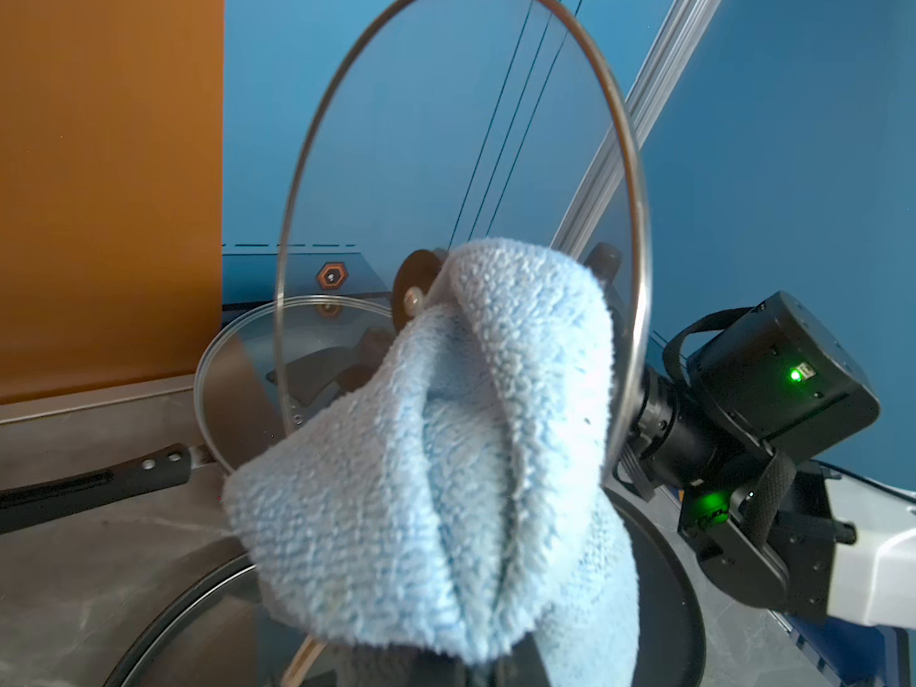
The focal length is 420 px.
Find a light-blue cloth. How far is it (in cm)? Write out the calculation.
Pixel: (428, 526)
Edge pixels: (230, 518), (599, 481)
Size in pixels = √((599 − 230)² + (518 − 481)²) = 371 px
Physical size ≈ 6.6 cm
Distance = focal length × physical size ÷ size in pixels = 420 × 6.6 ÷ 371 = 7.5 cm
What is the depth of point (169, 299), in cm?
46.4
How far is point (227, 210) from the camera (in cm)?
44.1
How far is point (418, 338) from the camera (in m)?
0.086
